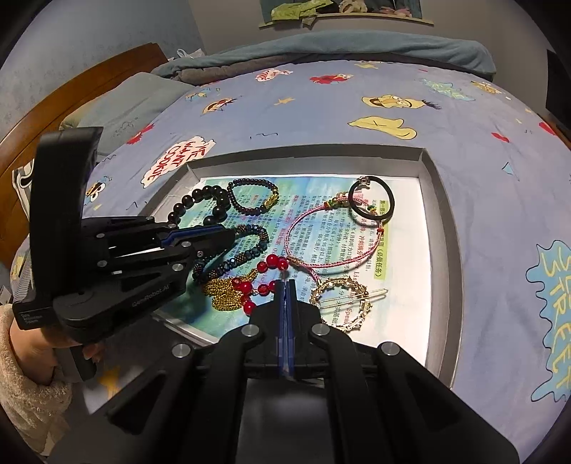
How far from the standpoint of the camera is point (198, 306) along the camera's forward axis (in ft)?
0.52

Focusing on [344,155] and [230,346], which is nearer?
[230,346]

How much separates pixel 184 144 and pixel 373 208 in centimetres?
40.7

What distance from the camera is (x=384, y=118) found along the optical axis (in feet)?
0.93

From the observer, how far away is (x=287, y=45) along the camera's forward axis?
0.73 m

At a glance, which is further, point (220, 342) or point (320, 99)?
point (320, 99)

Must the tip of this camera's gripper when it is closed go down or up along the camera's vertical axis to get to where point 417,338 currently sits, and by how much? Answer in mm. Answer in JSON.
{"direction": "down", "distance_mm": 26}

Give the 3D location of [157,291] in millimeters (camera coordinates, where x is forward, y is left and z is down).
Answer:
(104, 69, 32)

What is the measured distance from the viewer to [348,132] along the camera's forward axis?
268 millimetres

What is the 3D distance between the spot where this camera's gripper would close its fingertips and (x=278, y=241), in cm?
6.1

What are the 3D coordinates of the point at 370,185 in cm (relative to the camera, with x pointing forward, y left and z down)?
(19.2, -8.3, -4.6)

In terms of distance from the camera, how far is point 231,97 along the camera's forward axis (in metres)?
0.57

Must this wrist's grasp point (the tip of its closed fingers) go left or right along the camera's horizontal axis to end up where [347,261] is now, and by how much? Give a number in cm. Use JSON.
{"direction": "right", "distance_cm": 4.6}

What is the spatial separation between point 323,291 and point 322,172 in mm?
129

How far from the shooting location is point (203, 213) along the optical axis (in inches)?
9.26

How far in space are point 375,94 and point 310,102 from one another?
14.8 cm

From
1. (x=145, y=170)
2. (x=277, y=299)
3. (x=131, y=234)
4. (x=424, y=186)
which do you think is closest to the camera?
(x=277, y=299)

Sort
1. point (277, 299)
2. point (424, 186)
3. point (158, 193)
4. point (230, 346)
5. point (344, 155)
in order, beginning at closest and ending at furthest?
point (230, 346)
point (277, 299)
point (424, 186)
point (344, 155)
point (158, 193)

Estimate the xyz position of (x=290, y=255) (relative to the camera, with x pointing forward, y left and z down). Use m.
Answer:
(0.168, -0.006, 0.016)

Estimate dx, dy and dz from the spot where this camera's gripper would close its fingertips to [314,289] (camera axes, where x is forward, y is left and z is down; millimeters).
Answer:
(16, -20, 1)

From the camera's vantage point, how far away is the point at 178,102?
0.73 metres

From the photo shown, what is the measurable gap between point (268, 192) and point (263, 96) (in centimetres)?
42.1

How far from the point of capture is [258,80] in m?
0.65

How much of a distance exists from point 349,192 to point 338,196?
0.01 meters

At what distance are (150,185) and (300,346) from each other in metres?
0.38

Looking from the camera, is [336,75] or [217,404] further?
[336,75]

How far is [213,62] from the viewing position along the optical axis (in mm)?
854
